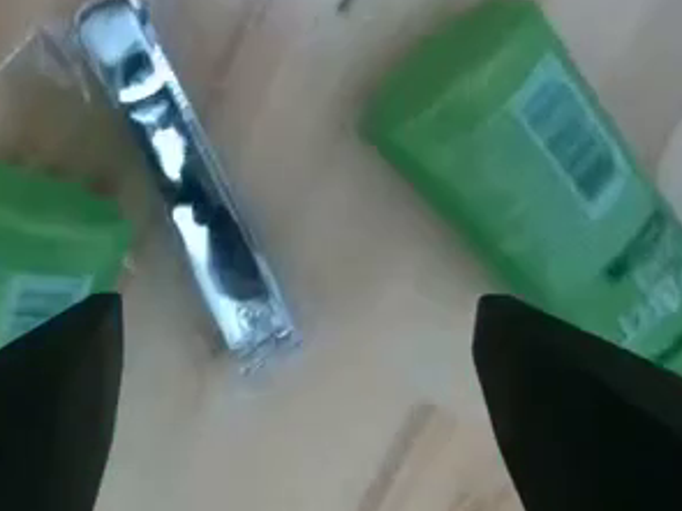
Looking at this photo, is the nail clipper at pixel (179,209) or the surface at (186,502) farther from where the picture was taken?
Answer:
The farther one is the surface at (186,502).
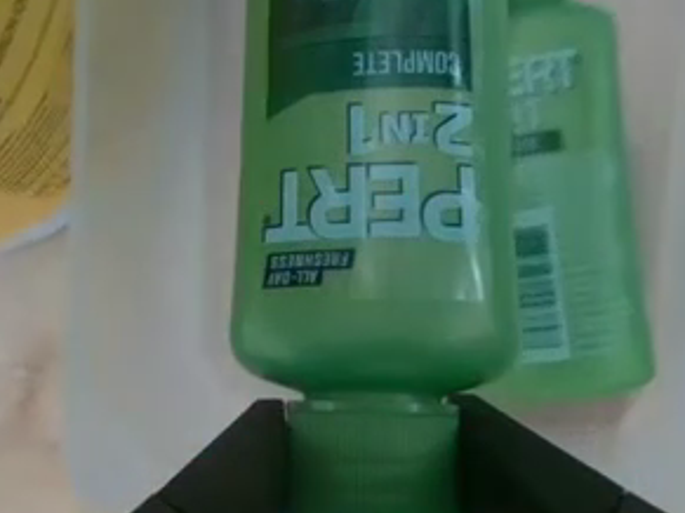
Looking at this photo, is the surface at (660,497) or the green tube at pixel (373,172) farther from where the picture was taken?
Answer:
The farther one is the surface at (660,497).
